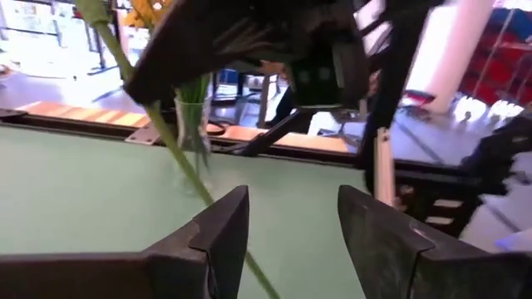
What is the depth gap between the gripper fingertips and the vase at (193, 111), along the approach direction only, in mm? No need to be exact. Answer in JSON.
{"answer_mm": 249}
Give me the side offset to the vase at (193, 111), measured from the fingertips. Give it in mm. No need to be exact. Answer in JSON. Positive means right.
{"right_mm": -109}
